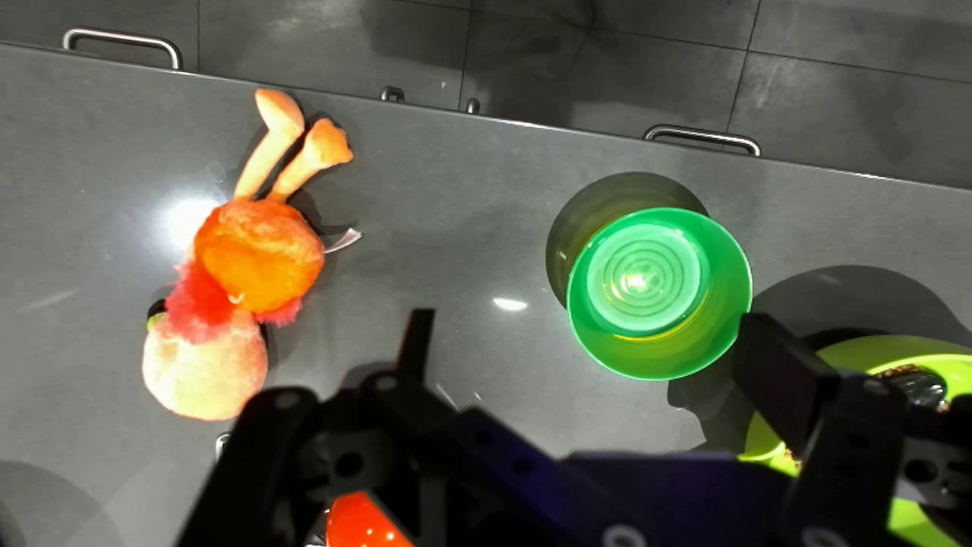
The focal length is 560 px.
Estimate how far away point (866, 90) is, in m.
1.281
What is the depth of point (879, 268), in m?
0.405
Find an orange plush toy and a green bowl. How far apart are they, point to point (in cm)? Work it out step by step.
Orange plush toy: at (254, 263), depth ≈ 35.3 cm
Green bowl: at (659, 282), depth ≈ 41.1 cm
Offset across the image ≈ 27.5 cm
Depth offset = 41.1 - 35.3 = 5.8 cm
Distance = sqrt(offset across the image^2 + depth offset^2) = sqrt(27.5^2 + 5.8^2) = 28.1 cm
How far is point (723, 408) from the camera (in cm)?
44.3
